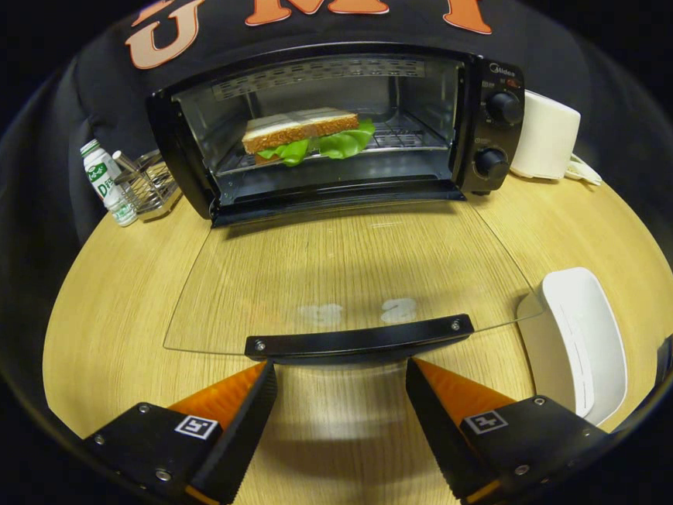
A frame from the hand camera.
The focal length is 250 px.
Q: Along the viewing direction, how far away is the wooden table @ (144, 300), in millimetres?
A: around 203 mm
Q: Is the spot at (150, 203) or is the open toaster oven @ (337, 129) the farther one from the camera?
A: the spot at (150, 203)
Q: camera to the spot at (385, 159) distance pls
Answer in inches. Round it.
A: around 11 in
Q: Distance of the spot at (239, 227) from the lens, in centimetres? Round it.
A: around 27 cm
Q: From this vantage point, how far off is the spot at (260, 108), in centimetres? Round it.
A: around 30 cm
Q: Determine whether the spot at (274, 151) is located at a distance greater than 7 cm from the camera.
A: yes
